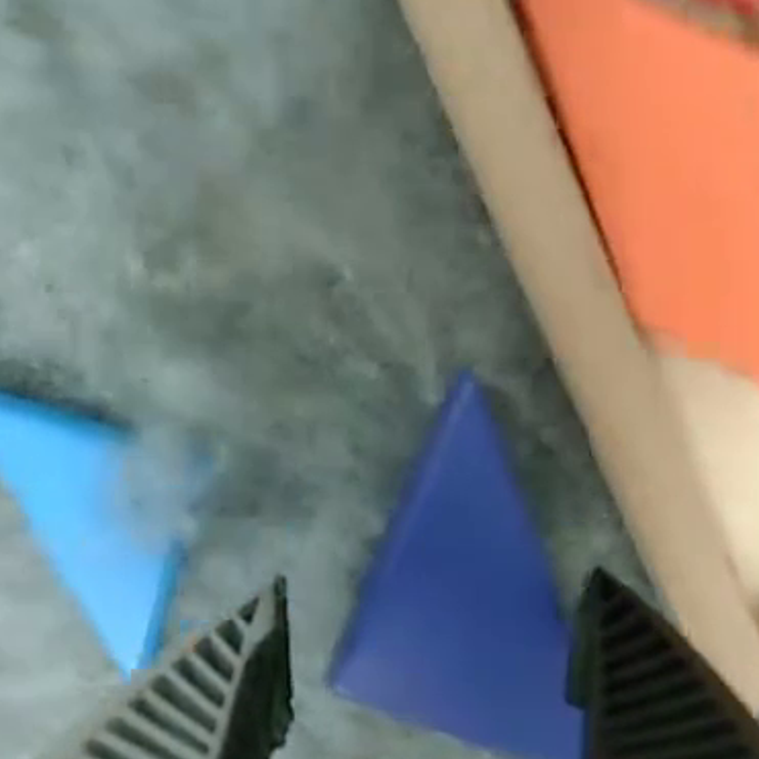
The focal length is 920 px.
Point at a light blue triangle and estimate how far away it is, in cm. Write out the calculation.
Position in the image: (76, 520)
Edge pixels: (35, 537), (125, 481)
Apparent size = sqrt((125 - 35)**2 + (537 - 481)**2) = 106 px
Physical size ~ 1.4 cm
Depth = focal length * physical size / apparent size = 920 * 1.4 / 106 = 12.2 cm
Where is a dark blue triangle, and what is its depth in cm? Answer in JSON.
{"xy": [467, 592], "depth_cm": 12.4}
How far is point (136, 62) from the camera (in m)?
0.118
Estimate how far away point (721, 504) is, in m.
0.129
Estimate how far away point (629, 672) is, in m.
0.106
